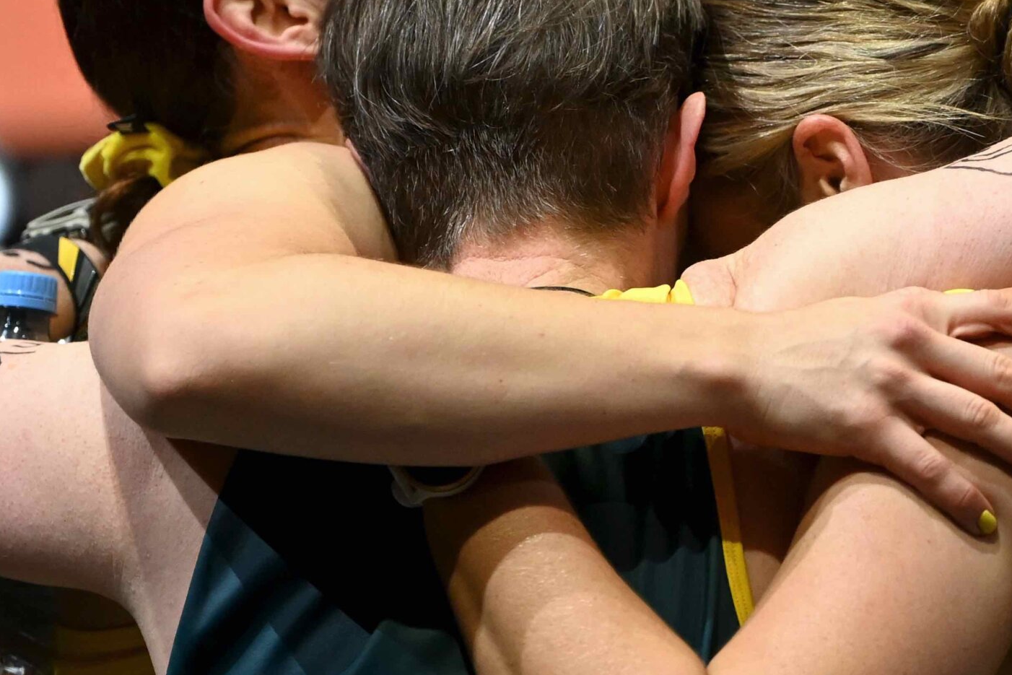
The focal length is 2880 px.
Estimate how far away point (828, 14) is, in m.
1.405
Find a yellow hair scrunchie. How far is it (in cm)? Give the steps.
Position in the image: (138, 156)
Edge pixels: (77, 163), (203, 150)
Size in pixels = sqrt((203 - 77)^2 + (163 - 150)^2) = 127 px
Actual size ≈ 6.9 cm
Distance = focal length * actual size / size in pixels = 2880 * 6.9 / 127 = 156.5 cm
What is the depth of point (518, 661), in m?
1.159
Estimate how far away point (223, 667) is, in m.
1.222
